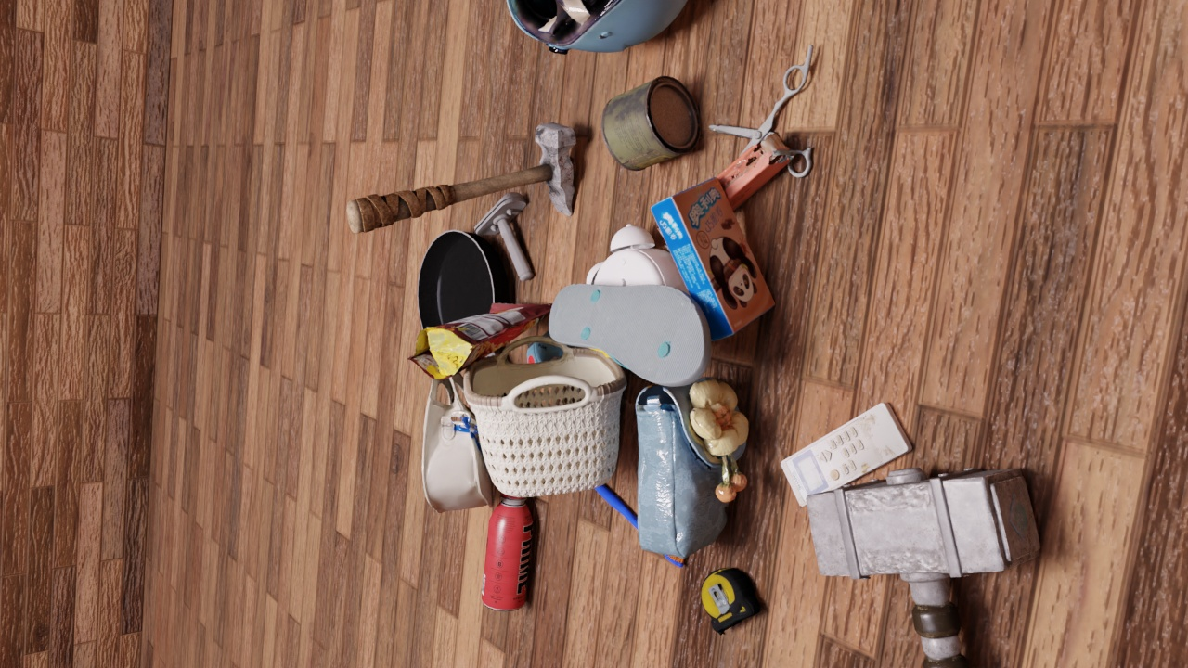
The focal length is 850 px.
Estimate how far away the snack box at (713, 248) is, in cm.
87.5
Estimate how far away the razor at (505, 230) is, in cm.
121.4
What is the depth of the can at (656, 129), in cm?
97.2
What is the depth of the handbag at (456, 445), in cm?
116.7
